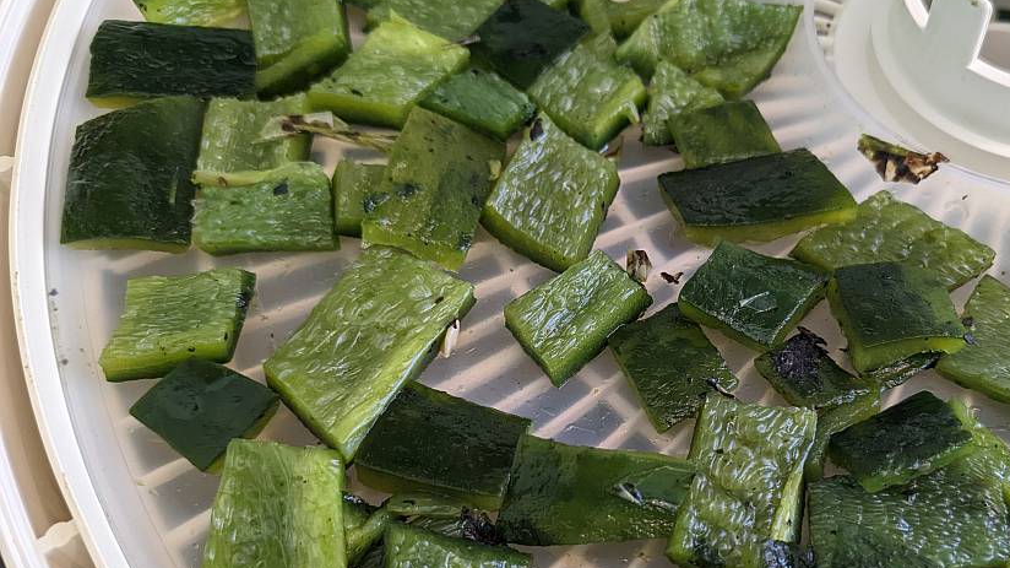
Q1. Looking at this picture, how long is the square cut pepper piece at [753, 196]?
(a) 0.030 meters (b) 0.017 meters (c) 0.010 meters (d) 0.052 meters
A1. (a)

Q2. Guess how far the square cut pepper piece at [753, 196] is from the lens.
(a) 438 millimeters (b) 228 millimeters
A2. (b)

